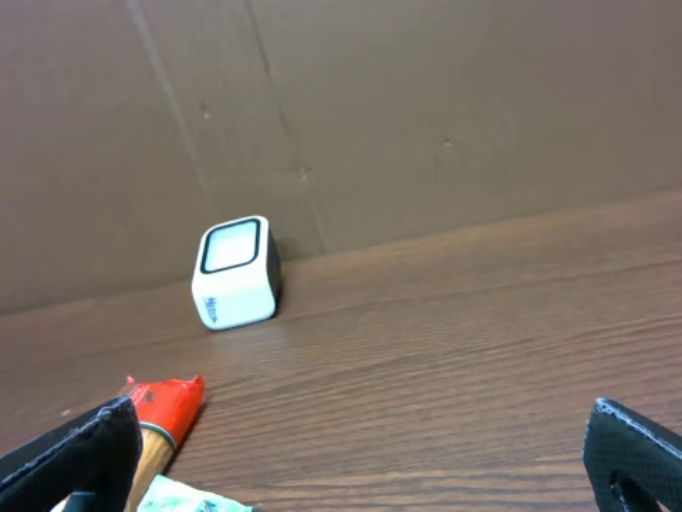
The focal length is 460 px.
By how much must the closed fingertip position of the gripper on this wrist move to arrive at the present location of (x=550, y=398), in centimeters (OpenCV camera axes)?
(14.6, 6.7, 22.6)

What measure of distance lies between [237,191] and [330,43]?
0.233 meters

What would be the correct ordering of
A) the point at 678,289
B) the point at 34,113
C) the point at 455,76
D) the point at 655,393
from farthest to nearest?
the point at 34,113, the point at 455,76, the point at 678,289, the point at 655,393

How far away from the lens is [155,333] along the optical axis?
58.3cm

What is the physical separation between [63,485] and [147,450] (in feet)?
1.035

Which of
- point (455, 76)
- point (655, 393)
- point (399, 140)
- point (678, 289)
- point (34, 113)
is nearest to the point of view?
point (655, 393)

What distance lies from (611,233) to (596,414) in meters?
0.488

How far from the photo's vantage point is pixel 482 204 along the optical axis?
23.73 inches

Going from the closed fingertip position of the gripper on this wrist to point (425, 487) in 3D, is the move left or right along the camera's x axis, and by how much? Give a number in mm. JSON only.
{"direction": "right", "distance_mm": 50}

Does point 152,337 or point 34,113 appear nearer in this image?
point 152,337

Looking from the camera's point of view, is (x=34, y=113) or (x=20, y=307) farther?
(x=20, y=307)

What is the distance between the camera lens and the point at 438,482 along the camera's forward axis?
28.7 centimetres

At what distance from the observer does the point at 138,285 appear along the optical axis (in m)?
0.747

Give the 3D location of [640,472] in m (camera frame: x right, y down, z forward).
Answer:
(0.050, 0.036, 0.074)

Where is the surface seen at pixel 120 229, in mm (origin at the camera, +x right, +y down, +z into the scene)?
(-332, -40, 706)

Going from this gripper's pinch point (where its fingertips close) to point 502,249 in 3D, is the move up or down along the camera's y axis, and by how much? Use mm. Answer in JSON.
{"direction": "up", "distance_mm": 42}

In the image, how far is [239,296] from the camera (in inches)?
20.46

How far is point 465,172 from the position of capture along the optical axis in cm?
58.8

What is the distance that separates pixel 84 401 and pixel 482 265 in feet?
1.474

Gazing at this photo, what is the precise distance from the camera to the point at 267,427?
37.5 cm

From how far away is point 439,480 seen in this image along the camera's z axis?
11.39 inches

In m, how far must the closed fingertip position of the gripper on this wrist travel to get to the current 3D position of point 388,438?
0.256

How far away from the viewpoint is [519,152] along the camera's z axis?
0.567 m

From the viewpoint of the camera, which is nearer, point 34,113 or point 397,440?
point 397,440

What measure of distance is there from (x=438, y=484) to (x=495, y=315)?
185 millimetres

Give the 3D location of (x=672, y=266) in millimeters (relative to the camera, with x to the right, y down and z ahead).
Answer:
(314, 10, 419)

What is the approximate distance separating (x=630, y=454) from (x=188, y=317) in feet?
1.899
